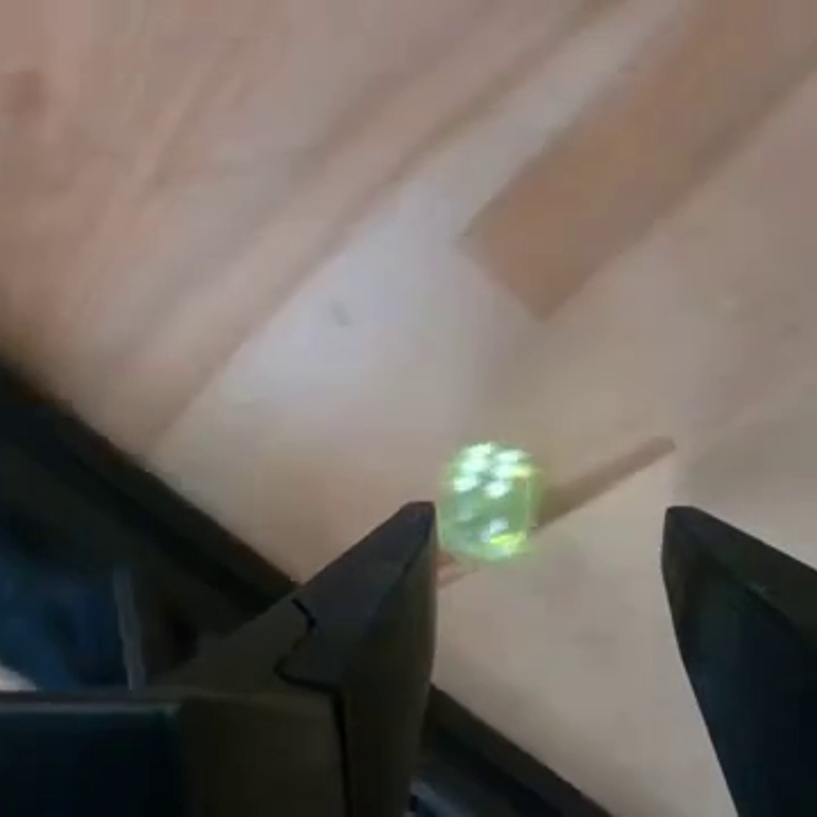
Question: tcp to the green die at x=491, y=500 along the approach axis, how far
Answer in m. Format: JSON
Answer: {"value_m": 0.008}

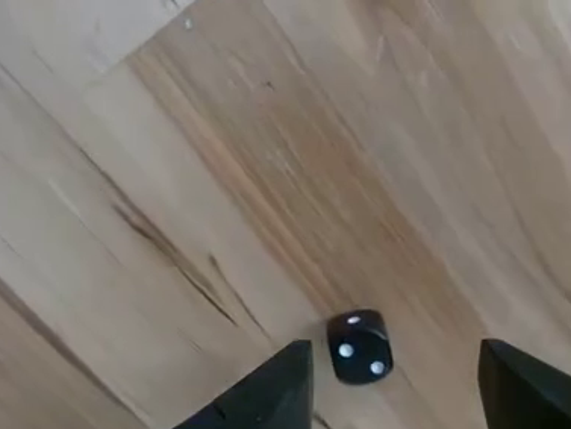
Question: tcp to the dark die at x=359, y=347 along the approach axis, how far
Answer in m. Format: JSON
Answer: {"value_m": 0.006}

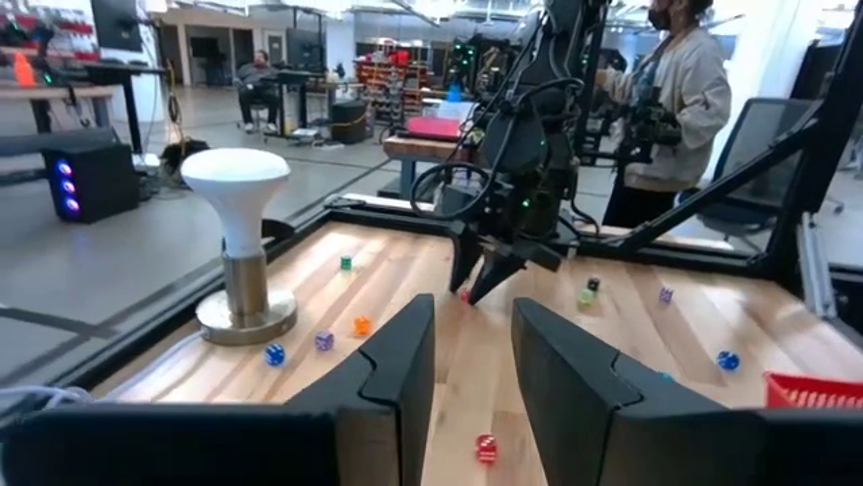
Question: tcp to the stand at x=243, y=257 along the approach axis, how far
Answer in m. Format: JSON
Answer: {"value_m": 0.296}

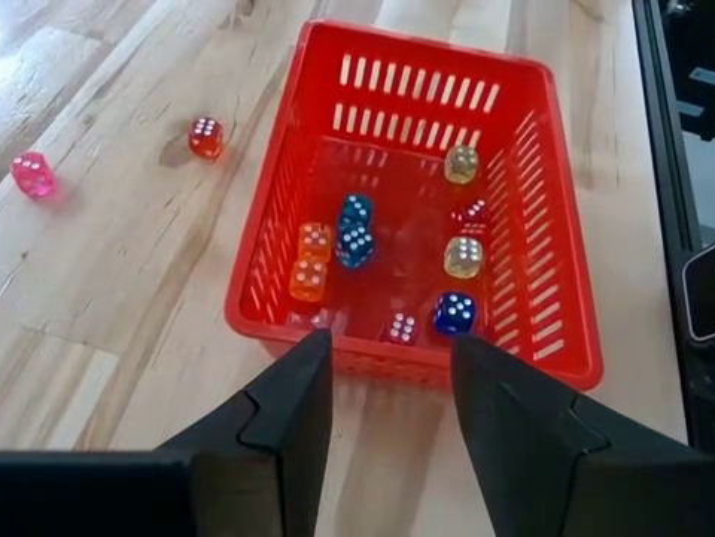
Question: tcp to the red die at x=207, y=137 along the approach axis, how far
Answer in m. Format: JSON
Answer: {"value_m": 0.142}

